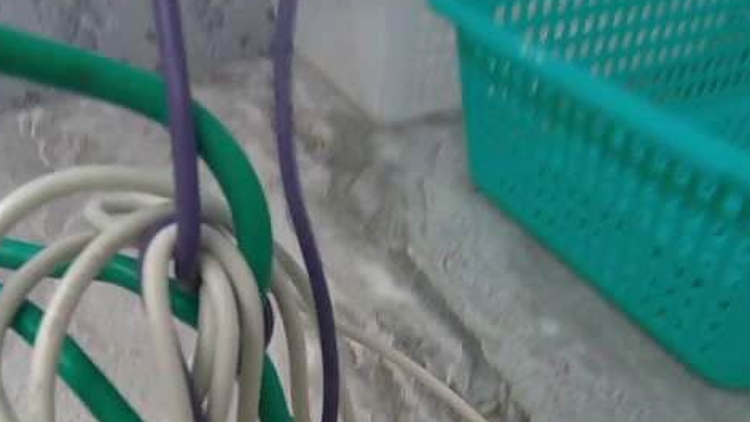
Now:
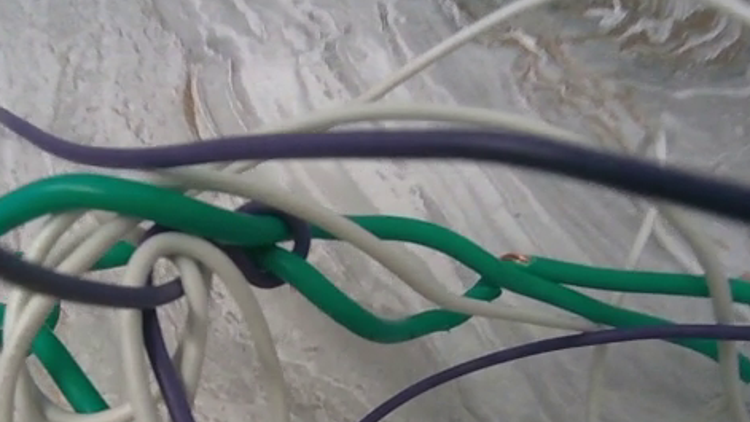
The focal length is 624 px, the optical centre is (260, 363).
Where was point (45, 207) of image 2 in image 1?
moved
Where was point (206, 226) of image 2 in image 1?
moved
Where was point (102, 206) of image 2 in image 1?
moved
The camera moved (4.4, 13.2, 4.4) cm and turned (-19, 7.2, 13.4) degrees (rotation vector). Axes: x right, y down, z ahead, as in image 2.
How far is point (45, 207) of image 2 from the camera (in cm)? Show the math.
Same point in image 1: it moved, so can't triangulate
Estimated depth ≈ 5.9 cm
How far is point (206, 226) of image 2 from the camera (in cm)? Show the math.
Same point in image 1: it moved, so can't triangulate
Estimated depth ≈ 6.4 cm
